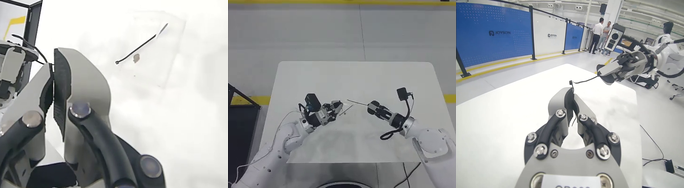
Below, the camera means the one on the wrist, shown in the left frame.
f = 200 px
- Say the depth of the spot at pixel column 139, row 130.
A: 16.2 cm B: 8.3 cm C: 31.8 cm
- C
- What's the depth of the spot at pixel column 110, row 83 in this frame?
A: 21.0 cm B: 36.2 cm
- B
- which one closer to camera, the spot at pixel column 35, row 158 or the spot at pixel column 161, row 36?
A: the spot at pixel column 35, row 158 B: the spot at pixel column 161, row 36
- A
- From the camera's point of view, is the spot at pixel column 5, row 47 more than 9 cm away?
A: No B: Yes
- B
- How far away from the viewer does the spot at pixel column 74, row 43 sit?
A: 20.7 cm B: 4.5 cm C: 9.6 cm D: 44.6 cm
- D
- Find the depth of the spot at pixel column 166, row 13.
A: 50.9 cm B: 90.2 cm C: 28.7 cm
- C
